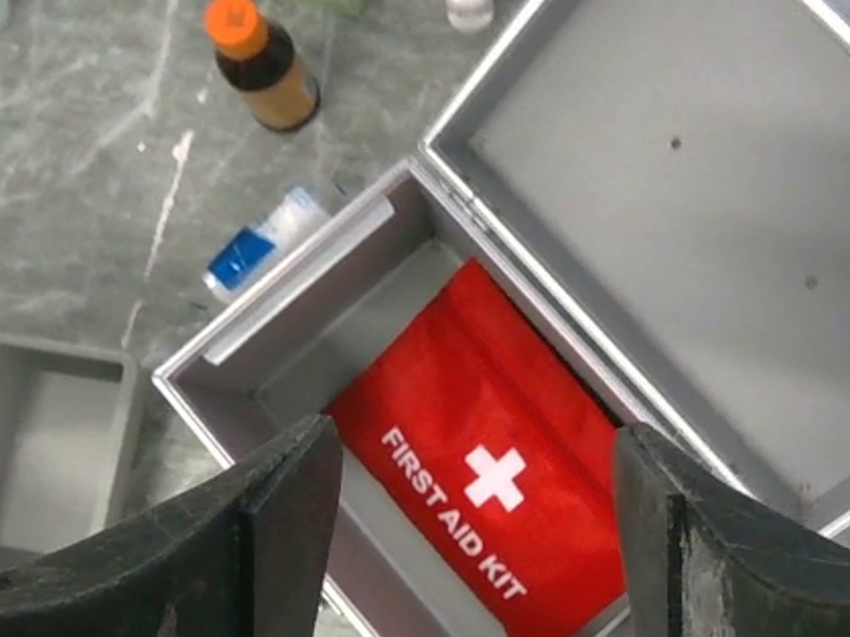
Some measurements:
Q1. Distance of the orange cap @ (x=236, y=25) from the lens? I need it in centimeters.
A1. Estimated at 41.0 centimeters.

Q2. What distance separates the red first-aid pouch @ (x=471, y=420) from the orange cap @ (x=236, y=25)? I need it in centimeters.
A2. They're about 23.9 centimeters apart.

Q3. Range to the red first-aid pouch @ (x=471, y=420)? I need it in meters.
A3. Looks like 0.421 meters.

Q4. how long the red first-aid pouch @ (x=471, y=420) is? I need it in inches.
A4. It measures roughly 7.1 inches.

